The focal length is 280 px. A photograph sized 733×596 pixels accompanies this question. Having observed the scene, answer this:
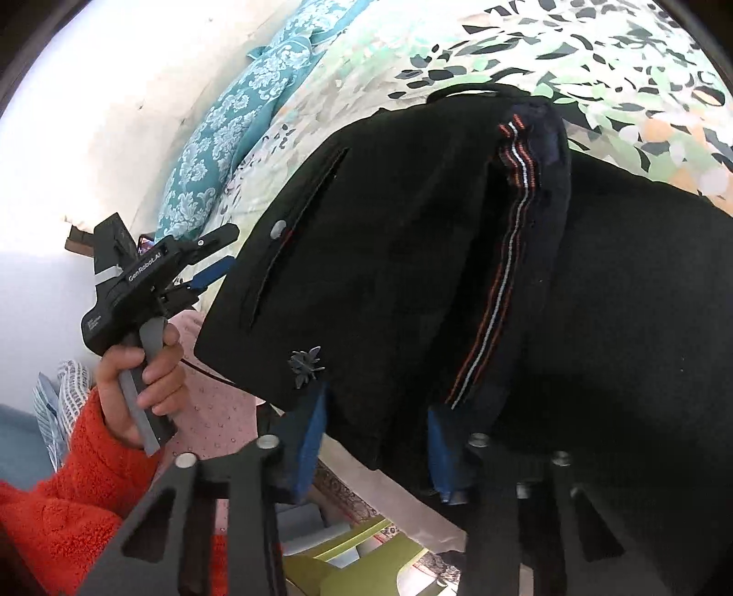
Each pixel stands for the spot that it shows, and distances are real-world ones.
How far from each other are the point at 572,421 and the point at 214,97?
3.588ft

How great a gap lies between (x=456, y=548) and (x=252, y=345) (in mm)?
171

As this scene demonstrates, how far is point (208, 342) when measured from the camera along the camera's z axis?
18.7cm

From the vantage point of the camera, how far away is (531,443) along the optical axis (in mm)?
96

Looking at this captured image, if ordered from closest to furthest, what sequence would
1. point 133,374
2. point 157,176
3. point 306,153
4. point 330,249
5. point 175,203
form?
point 330,249
point 133,374
point 306,153
point 175,203
point 157,176

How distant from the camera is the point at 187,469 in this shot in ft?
0.185

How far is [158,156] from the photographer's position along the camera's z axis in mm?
590

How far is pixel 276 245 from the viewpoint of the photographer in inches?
6.55

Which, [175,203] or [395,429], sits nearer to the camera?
[395,429]

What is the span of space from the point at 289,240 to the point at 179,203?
0.617m

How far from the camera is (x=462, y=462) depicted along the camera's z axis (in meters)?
0.069

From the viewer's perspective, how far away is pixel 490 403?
10.3cm

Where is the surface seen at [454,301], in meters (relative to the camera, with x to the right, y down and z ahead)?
(0.034, -0.006, 0.109)

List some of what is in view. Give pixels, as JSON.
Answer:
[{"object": "pants", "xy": [412, 229]}]

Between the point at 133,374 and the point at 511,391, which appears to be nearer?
the point at 511,391

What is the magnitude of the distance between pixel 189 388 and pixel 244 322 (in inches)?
8.23

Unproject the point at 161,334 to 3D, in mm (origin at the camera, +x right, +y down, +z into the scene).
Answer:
(-189, 17, 203)

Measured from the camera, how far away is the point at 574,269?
0.099 meters
